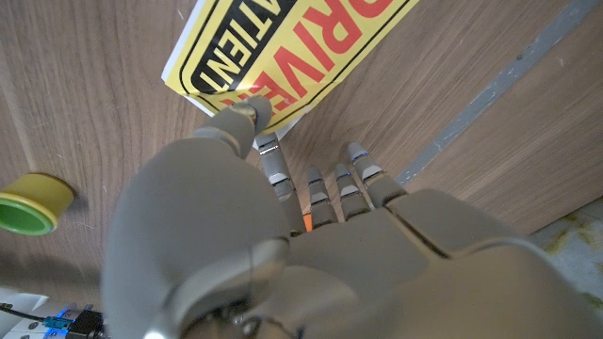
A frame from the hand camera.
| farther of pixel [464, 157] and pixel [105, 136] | pixel [464, 157] |
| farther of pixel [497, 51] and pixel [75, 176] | pixel [75, 176] |
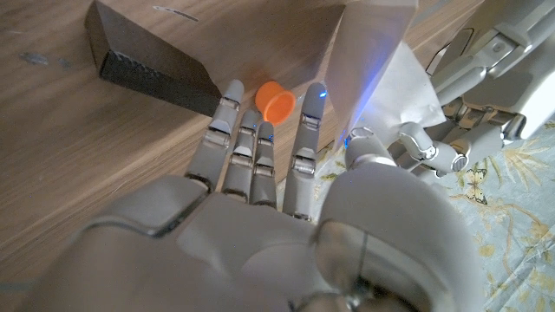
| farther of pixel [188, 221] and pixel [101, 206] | pixel [101, 206] |
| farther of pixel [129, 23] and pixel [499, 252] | pixel [499, 252] |
